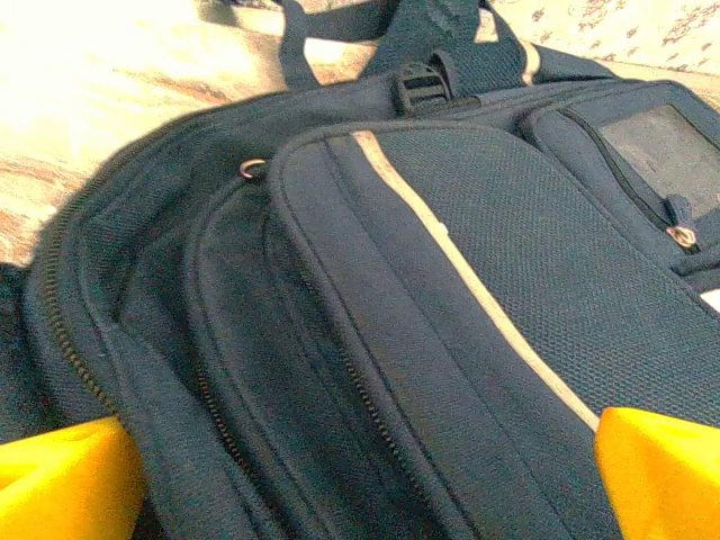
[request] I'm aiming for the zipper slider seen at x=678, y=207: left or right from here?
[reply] Right.
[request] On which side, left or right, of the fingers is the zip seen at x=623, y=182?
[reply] Right.
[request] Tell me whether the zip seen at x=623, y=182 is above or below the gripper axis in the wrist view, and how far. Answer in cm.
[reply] 1.3 centimetres up.
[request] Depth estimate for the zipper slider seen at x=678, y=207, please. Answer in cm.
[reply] Around 23.9 centimetres.
